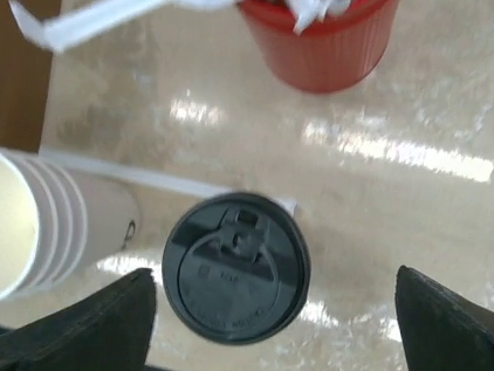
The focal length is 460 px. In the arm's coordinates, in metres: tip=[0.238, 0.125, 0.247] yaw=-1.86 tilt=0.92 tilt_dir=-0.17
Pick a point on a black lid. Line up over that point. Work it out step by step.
Black lid: at (237, 261)
Going straight down, the gripper lands at: (305, 261)
Gap right in the image ≈ -0.039 m
Gap up in the image ≈ 0.000 m
Image right, in the arm's axes = (cos(yaw), sin(yaw)) = (cos(-1.86), sin(-1.86)) = (-0.285, -0.958)
Image up, in the arm's axes = (-sin(yaw), cos(yaw)) = (0.958, -0.285)
Move = gap right × image right + gap up × image up = -0.039 × (-0.285, -0.958) + 0.000 × (0.958, -0.285) = (0.011, 0.037) m
Target = tip + move = (0.238, 0.125) + (0.011, 0.037) = (0.249, 0.162) m
Length of the move = √(0.011² + 0.037²) = 0.039 m
Already lined up (within 0.02 m)? 0.039 ≥ 0.02, so no
